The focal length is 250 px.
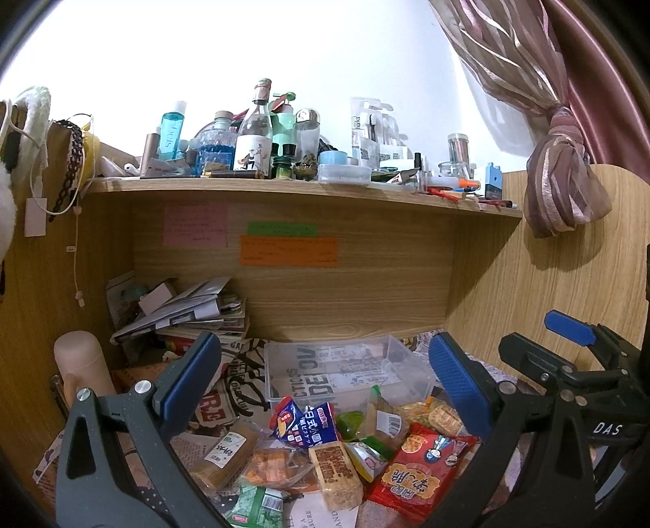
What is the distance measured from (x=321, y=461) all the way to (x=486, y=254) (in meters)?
0.52

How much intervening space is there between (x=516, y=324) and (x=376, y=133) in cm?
48.7

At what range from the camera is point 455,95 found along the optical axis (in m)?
0.54

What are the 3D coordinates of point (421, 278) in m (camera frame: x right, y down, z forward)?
(0.238, 0.039, 0.586)

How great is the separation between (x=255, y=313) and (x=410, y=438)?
397 mm

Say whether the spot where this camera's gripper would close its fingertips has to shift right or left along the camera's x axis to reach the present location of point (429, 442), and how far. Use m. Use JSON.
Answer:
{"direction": "right", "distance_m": 0.121}

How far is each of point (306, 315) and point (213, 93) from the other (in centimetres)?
55.6

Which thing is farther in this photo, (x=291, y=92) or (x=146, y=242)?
(x=146, y=242)

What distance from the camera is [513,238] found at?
396 mm

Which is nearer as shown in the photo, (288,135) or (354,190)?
(354,190)

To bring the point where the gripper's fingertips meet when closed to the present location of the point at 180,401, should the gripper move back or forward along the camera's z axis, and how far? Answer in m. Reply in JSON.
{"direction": "back", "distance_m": 0.068}

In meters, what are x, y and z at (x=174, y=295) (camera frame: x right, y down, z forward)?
(-0.287, 0.063, 0.410)

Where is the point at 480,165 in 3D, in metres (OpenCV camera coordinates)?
(0.408, -0.252, 0.524)

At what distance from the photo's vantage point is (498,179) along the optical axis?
0.41 m

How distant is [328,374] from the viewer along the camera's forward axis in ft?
1.51

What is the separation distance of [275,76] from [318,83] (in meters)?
0.10

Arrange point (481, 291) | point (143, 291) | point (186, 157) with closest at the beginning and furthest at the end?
point (186, 157) < point (143, 291) < point (481, 291)

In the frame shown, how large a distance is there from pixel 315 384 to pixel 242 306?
20.1 centimetres

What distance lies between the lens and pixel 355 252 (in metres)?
0.54

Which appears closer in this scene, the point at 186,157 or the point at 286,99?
the point at 186,157

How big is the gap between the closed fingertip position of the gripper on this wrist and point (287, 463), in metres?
0.18

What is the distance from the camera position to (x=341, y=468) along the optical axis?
0.597 ft

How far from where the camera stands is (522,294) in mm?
370

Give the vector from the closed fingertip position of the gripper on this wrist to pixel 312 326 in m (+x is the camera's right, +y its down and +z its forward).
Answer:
(-0.028, 0.110, 0.420)

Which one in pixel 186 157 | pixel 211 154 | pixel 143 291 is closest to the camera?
pixel 211 154

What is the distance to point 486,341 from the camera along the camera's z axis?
0.46 metres

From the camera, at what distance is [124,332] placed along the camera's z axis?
28.8cm
